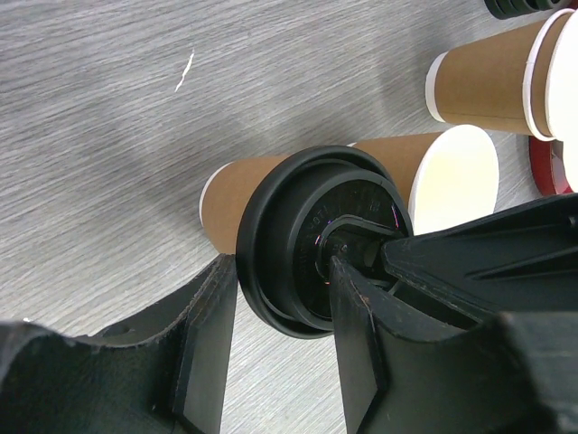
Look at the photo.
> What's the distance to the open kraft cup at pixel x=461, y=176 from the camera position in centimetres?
About 21.0 cm.
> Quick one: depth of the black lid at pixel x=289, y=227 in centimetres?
About 14.1 cm.
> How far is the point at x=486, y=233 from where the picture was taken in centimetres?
About 14.8 cm.
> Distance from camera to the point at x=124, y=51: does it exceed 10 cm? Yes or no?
Yes.
